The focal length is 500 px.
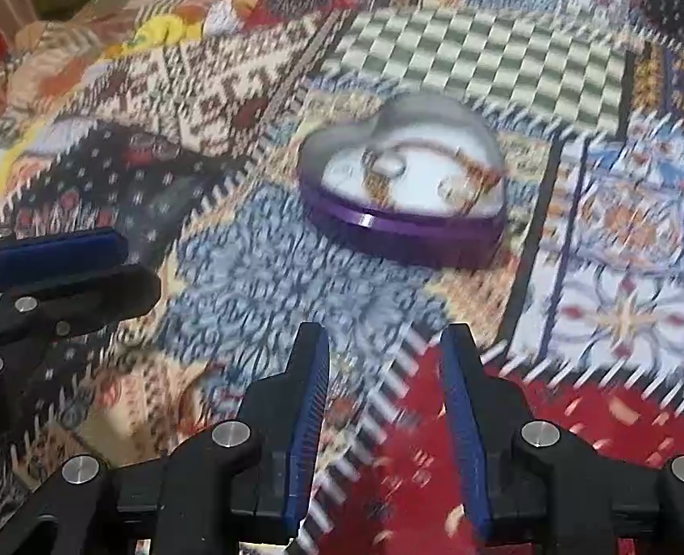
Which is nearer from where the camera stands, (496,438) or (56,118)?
(496,438)

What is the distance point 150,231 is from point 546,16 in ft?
1.050

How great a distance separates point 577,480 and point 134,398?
181mm

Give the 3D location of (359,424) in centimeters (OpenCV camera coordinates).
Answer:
(0.6, 5.3, 17.4)

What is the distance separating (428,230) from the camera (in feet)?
0.681

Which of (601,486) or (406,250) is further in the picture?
(406,250)

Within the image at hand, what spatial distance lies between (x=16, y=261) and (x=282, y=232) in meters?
0.128

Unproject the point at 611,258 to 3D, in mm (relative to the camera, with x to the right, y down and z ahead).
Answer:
(131, -6, 219)

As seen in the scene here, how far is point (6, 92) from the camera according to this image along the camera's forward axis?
0.776 metres

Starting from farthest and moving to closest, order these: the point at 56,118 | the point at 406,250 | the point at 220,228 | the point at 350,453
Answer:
the point at 56,118
the point at 220,228
the point at 406,250
the point at 350,453

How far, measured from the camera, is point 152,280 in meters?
0.156

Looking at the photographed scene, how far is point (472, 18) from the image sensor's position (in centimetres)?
32.3

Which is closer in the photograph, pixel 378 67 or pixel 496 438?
pixel 496 438

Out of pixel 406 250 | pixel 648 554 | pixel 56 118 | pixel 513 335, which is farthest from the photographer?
pixel 56 118

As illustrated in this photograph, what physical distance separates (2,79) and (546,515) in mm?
1106

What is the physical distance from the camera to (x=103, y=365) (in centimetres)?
21.4

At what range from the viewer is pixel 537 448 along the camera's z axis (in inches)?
3.00

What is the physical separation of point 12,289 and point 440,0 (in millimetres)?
514

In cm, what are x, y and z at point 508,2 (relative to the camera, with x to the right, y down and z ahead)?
(16.7, -27.7, 42.8)

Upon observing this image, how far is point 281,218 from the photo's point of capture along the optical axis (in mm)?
245

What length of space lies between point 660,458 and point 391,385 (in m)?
0.110

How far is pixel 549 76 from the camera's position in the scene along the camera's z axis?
29.1 cm

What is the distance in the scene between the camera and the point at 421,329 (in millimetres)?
198
